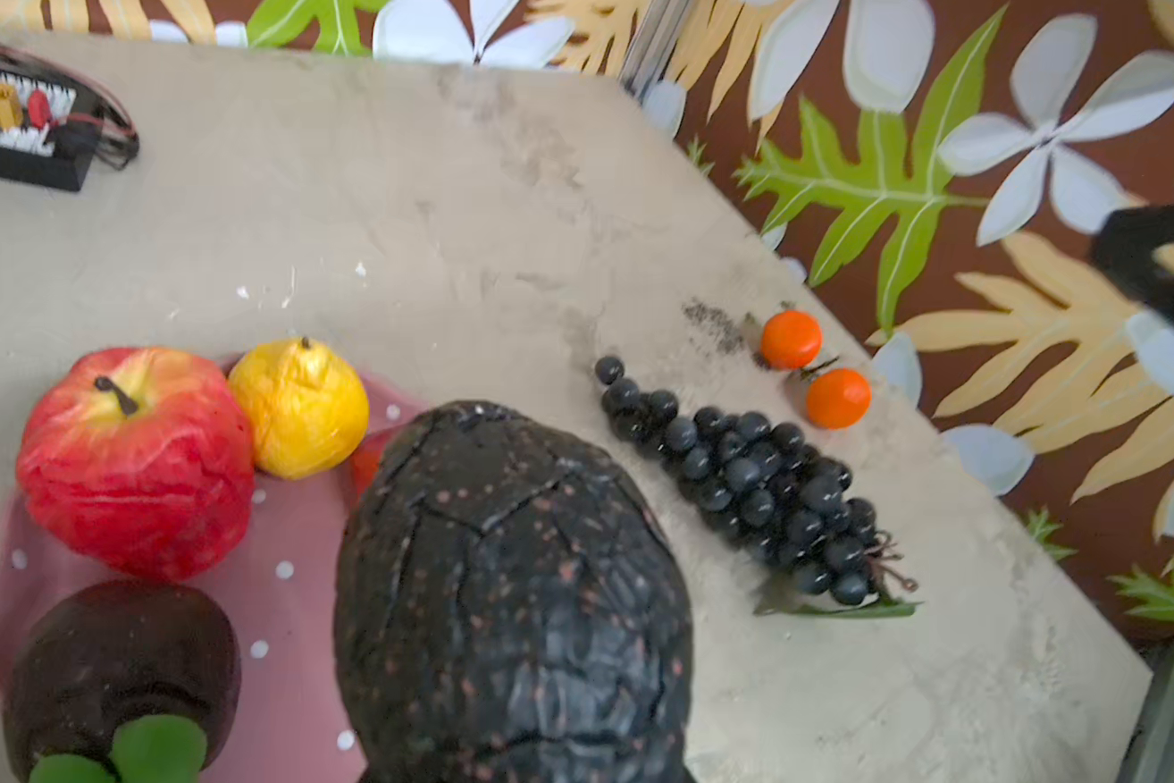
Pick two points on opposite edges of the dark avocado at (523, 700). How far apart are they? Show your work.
Real size ≈ 4.6 cm
Edges: (342, 700), (691, 700)
Size in pixels = 691 − 342 = 349 px
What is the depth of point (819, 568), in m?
0.32
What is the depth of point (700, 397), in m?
0.42
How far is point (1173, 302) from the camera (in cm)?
16.8
